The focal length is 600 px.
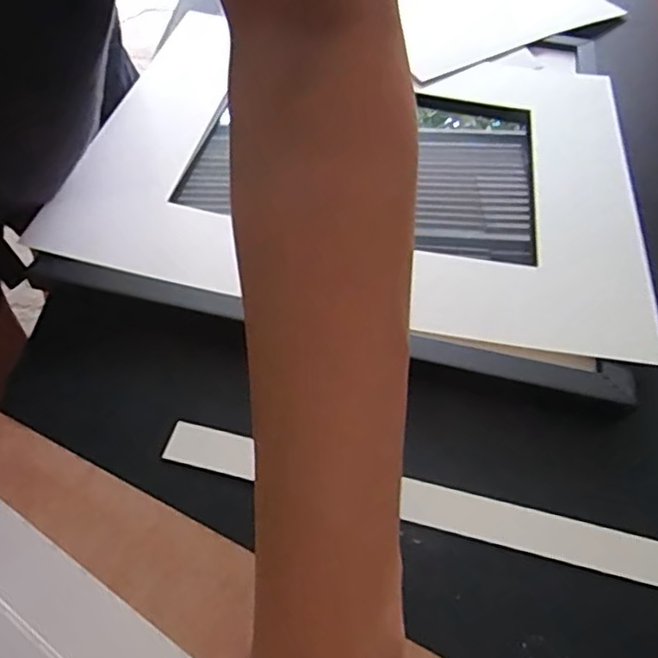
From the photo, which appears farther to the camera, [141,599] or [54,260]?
[54,260]

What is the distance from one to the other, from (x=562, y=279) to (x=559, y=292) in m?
0.01

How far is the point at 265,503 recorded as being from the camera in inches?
8.72

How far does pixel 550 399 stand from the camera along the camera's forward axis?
377 mm

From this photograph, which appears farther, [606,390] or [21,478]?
[606,390]

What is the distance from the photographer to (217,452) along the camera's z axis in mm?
352

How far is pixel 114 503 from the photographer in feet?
1.08

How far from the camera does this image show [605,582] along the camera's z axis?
325 millimetres

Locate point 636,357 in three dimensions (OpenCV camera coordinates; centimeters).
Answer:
(20.0, 1.9, 39.2)

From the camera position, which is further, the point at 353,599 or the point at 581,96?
the point at 581,96

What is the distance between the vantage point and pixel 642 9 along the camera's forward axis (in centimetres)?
74.2

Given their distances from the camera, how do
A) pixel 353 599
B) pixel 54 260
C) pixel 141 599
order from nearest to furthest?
1. pixel 353 599
2. pixel 141 599
3. pixel 54 260

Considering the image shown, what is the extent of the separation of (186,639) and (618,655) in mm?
217

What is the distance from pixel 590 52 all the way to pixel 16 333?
0.68 metres

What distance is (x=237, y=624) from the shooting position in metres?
0.29

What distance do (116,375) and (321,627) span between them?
234 mm

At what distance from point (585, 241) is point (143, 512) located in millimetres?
365

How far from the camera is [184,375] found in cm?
38.4

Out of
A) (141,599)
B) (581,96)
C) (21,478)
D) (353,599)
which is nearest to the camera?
(353,599)

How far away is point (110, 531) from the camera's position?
319mm

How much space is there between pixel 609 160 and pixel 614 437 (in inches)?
10.87

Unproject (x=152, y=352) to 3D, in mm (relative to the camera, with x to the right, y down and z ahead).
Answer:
(-115, 15, 392)

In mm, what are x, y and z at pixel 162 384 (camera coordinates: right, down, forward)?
(-105, 35, 381)
